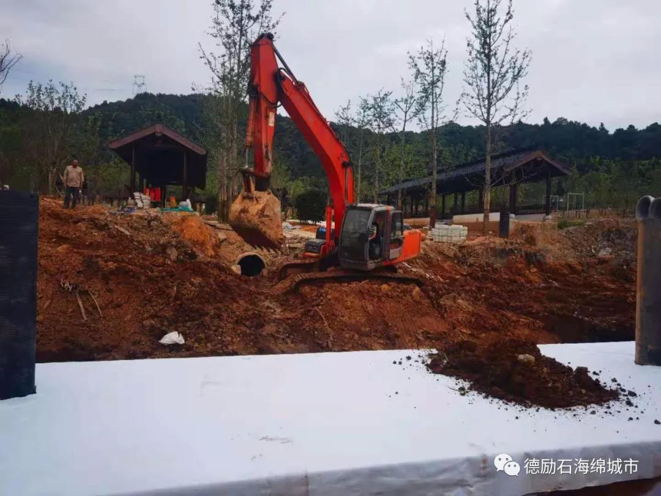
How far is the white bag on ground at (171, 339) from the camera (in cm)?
663.3
